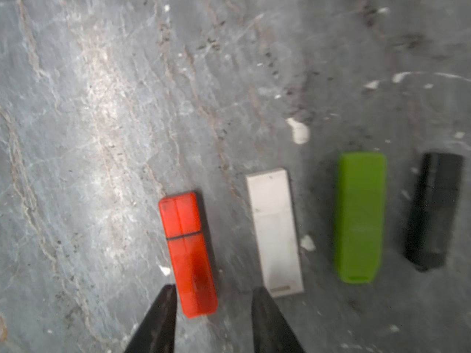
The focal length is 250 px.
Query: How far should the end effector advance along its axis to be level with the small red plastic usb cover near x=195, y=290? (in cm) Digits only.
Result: 1.5
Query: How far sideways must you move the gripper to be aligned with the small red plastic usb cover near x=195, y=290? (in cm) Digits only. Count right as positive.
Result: -1.2
